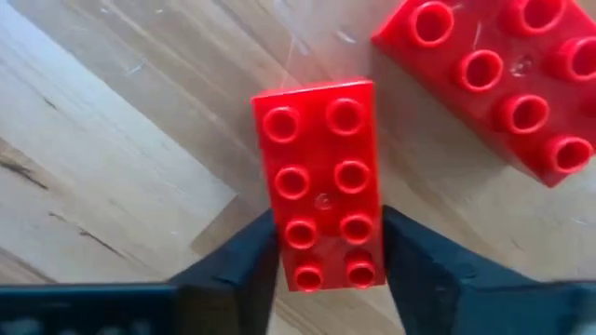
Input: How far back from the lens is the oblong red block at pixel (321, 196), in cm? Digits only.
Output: 8.4
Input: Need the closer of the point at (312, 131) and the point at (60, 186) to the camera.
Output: point at (312, 131)
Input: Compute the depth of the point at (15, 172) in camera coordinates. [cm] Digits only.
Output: 10.5
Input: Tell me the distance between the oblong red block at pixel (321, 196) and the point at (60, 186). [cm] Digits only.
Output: 9.4
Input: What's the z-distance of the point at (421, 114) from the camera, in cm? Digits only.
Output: 9.0
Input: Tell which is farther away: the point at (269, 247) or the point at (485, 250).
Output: point at (485, 250)
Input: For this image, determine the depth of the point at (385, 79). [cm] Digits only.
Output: 8.7
